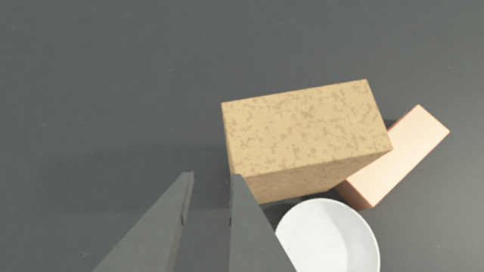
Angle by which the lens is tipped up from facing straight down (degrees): 21
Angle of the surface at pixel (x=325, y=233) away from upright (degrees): 90
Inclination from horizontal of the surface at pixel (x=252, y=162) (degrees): 0
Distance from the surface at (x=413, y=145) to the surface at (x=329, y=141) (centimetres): 18
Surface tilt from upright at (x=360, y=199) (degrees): 1
